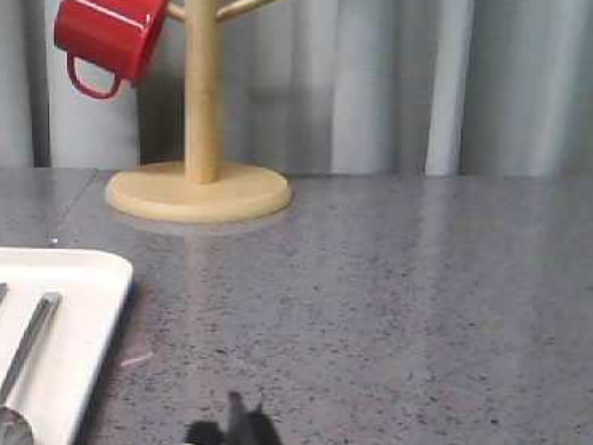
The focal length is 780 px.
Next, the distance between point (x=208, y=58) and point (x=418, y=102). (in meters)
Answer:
0.215 meters
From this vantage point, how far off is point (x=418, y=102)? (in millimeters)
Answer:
720 millimeters
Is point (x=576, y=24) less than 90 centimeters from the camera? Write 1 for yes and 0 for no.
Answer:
1
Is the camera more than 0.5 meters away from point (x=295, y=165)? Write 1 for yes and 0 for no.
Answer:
1
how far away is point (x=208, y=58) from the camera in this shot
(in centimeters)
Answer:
59.5 centimeters
